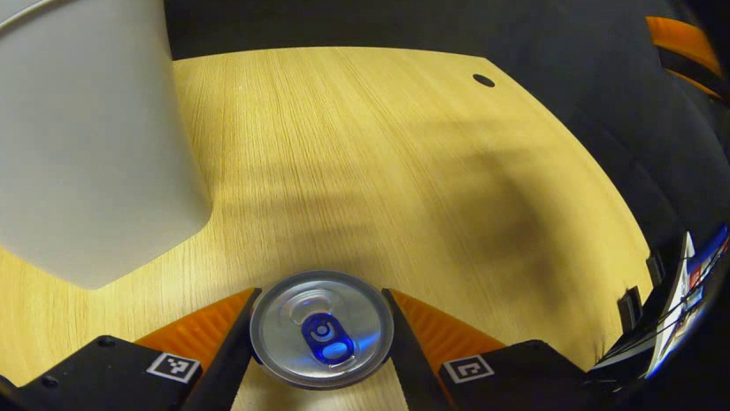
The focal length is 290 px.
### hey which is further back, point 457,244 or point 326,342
point 457,244

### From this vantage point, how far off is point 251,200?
30.6 cm

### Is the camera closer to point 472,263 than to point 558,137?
yes

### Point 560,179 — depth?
44.6 cm

